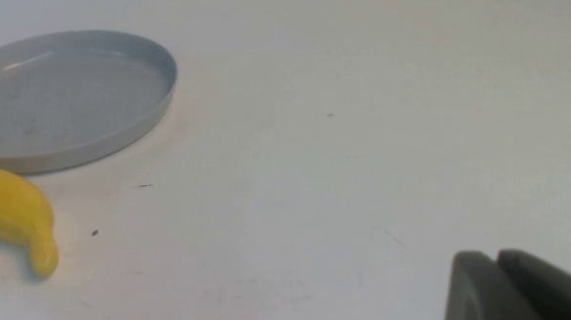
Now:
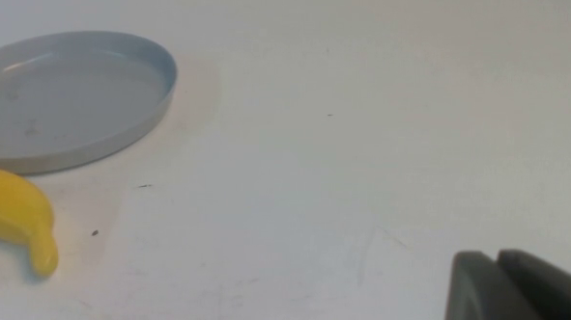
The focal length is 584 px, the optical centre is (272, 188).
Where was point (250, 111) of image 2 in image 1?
[250, 111]
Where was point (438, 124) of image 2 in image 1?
[438, 124]
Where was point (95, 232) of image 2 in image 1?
[94, 232]
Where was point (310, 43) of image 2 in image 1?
[310, 43]
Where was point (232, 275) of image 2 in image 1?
[232, 275]
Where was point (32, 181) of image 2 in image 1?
[31, 181]
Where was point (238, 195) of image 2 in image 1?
[238, 195]
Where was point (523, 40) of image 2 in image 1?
[523, 39]
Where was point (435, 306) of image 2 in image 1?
[435, 306]
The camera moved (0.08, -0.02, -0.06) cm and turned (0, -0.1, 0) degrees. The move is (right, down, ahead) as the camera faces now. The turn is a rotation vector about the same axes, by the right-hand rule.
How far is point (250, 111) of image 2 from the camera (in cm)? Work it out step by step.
Same point in image 1: (250, 111)
Lens distortion: small
With the camera's turn undone = (250, 111) rotated by (0, 0.1, 0) degrees = (251, 111)
Shift in x = 251 - 250 = 1 px, too small to triangulate
Depth: about 45.7 cm
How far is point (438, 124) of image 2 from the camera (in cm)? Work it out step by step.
Same point in image 1: (438, 124)
Lens distortion: small
With the camera's turn undone = (438, 124) rotated by (0, 0.1, 0) degrees = (439, 124)
Shift in x = 439 - 438 = 1 px, too small to triangulate
Depth: about 43.1 cm
